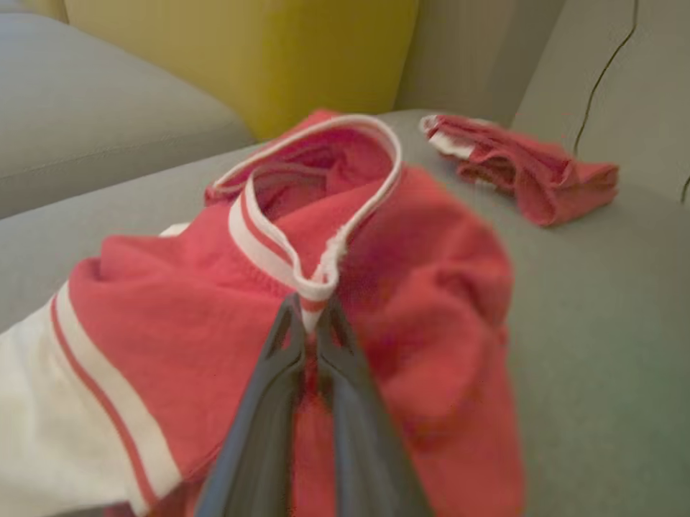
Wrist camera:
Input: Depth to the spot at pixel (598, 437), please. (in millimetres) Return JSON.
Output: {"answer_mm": 176}
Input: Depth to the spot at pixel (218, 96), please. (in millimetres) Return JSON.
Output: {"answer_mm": 629}
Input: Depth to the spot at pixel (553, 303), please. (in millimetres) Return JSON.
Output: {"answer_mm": 241}
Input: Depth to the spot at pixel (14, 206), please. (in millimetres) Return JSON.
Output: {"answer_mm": 342}
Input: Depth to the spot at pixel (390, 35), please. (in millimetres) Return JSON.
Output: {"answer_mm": 620}
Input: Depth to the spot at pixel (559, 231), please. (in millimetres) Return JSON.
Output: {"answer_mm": 315}
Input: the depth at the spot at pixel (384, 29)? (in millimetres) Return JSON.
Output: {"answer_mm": 602}
